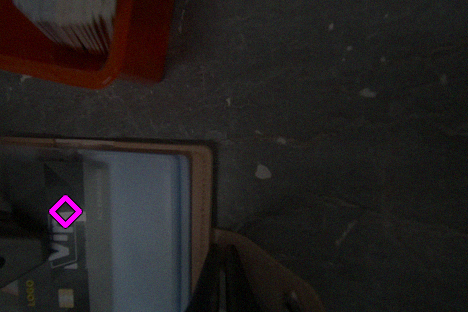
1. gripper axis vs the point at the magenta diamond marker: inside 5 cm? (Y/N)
N
